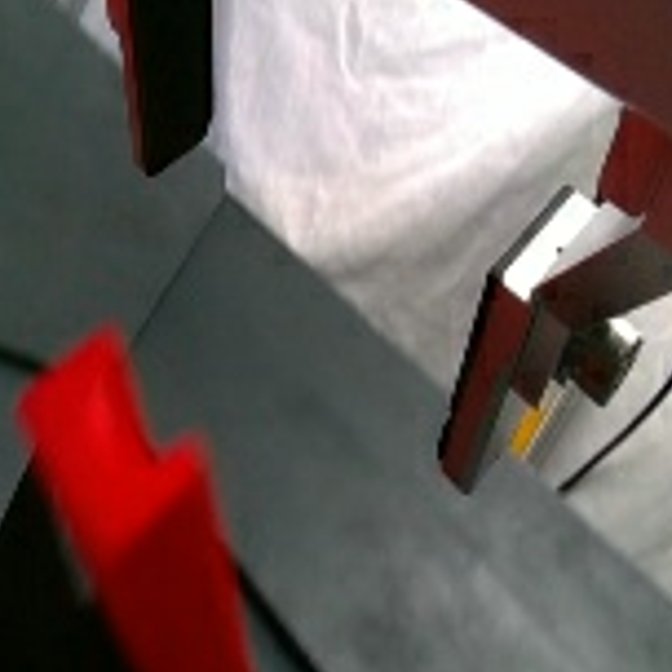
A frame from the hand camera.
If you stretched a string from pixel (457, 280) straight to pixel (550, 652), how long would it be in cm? Around 28 centimeters
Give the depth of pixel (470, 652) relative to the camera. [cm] Around 40 centimeters
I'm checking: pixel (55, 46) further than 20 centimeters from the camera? Yes
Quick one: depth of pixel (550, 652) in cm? Around 41 centimeters
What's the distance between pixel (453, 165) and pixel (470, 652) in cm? Around 36 centimeters
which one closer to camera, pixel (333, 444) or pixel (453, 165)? Pixel (333, 444)
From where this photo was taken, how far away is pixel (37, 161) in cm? Around 46 centimeters
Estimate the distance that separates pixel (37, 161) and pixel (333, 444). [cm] Around 25 centimeters
